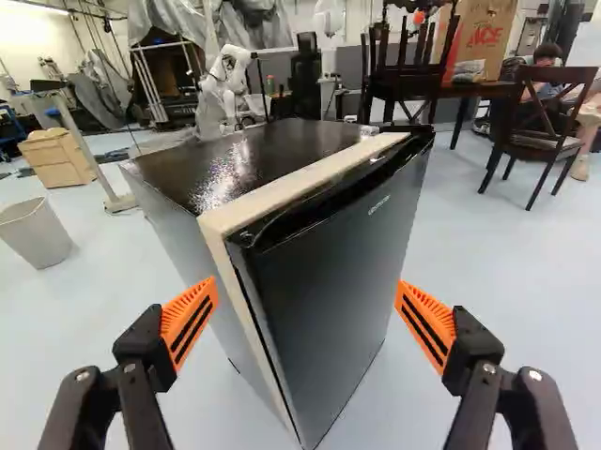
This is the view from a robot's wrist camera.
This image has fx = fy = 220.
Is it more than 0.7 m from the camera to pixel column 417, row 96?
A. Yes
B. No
A
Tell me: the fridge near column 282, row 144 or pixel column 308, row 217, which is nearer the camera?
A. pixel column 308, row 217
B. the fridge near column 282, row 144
A
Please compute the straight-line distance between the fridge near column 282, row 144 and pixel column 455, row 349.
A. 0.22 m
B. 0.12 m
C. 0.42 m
C
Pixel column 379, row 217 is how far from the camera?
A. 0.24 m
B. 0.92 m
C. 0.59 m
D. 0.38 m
D
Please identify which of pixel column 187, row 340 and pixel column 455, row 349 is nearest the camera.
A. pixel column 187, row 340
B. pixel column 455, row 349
B
